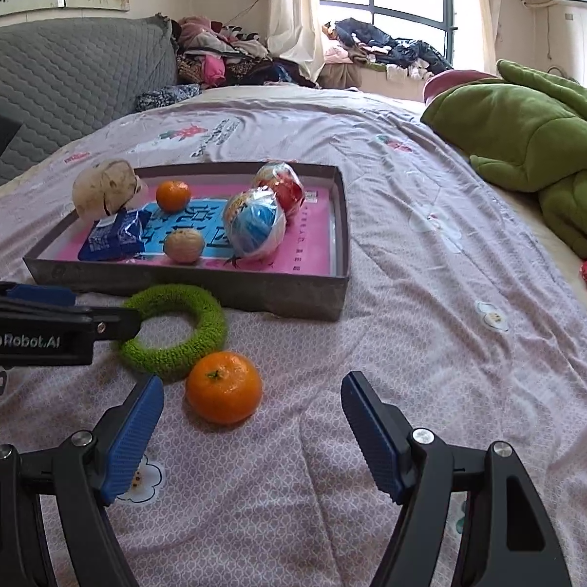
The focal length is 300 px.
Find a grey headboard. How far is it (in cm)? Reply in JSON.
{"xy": [68, 77], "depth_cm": 71.2}
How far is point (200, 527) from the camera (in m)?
0.11
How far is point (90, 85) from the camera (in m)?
0.83
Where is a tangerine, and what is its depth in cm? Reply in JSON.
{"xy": [223, 388], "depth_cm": 13.6}
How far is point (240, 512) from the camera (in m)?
0.11
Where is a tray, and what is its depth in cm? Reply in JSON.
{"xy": [304, 281], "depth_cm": 18.5}
